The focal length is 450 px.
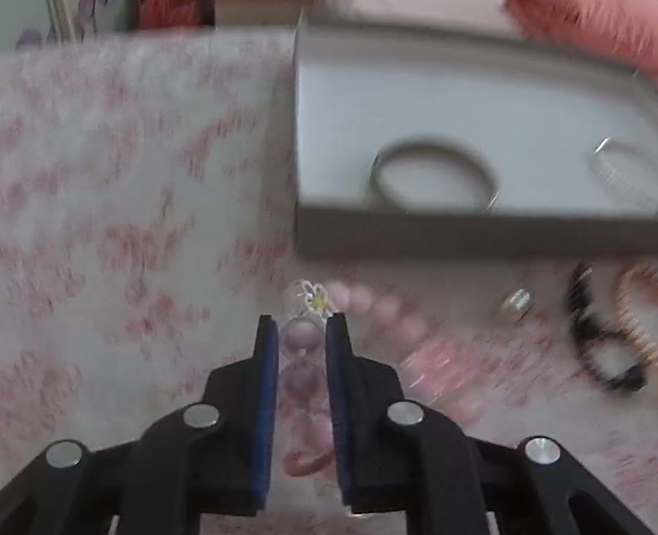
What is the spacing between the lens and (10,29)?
2.853 ft

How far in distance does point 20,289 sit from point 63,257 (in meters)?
0.027

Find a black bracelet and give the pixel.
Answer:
(597,339)

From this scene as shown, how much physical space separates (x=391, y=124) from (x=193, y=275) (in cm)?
15.4

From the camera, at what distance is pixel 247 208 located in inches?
8.42

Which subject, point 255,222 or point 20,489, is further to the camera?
point 255,222

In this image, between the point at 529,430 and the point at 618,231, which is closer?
the point at 529,430

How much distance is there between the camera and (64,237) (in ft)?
0.631

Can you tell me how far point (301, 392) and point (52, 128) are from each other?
0.815 feet

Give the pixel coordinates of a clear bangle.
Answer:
[633, 176]

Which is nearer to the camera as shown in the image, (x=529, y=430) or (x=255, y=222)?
(x=529, y=430)

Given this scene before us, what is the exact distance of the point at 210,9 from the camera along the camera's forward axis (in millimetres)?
1703

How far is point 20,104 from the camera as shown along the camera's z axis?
266mm

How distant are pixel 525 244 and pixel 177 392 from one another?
16.0cm

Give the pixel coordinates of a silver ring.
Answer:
[516, 306]

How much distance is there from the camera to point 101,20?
4.662 feet

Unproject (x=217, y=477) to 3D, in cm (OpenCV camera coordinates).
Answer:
(-1.8, 3.6, 6.9)

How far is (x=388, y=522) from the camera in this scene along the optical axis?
0.131 metres

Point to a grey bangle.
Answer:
(432, 175)

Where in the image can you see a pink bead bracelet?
[386,317]

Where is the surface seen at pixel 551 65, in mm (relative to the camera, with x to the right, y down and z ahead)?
(196, -168, 326)

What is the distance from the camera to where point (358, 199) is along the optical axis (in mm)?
221

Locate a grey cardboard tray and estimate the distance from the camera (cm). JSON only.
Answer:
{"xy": [523, 234], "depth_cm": 18.8}
